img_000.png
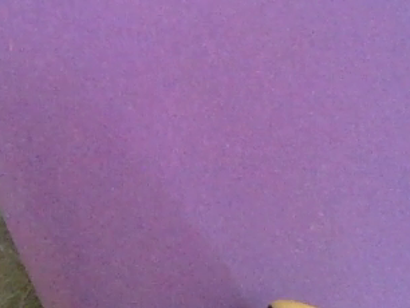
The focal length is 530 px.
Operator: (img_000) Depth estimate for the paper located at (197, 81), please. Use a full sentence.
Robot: The camera sees the paper located at (197, 81) at a depth of 9.0 centimetres.
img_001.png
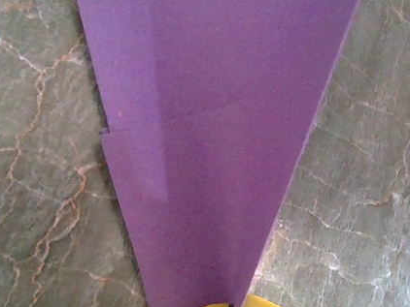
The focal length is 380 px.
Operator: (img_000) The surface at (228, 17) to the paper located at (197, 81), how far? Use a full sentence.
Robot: The direct distance between the surface at (228, 17) and the paper located at (197, 81) works out to 1.3 centimetres.
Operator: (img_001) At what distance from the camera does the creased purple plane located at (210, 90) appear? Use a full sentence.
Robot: The creased purple plane located at (210, 90) sits 9.7 centimetres from the camera.
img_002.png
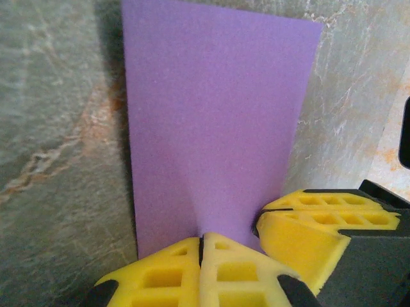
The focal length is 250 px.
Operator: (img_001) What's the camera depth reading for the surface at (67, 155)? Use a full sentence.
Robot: The distance from the camera to the surface at (67, 155) is 8.5 centimetres.
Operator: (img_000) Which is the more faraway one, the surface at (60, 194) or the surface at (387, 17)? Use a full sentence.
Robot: Between the surface at (60, 194) and the surface at (387, 17), the greater distance from the camera belongs to the surface at (387, 17).
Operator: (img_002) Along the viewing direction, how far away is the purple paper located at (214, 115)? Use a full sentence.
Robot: The purple paper located at (214, 115) is at a depth of 7.8 centimetres.
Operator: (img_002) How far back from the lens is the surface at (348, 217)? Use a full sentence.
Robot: Measured from the camera, the surface at (348, 217) is 12.0 centimetres away.
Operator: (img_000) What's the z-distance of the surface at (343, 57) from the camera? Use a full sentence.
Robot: The scene depth at the surface at (343, 57) is 10.0 centimetres.
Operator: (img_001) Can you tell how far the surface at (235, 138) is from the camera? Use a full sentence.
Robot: The camera's distance to the surface at (235, 138) comes out to 9.7 centimetres.
